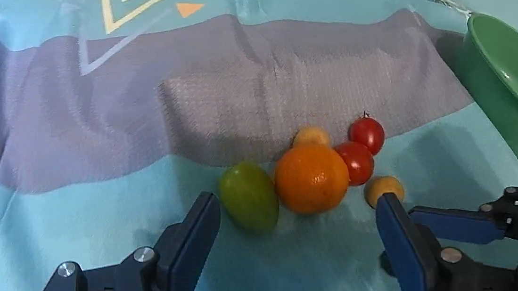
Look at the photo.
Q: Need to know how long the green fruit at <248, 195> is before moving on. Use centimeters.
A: 4.2 cm or so.
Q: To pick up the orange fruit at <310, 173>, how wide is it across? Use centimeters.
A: I'd estimate 4.4 cm.
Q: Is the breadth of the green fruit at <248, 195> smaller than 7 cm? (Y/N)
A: Y.
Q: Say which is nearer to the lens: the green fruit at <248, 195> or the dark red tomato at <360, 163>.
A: The green fruit is closer to the camera.
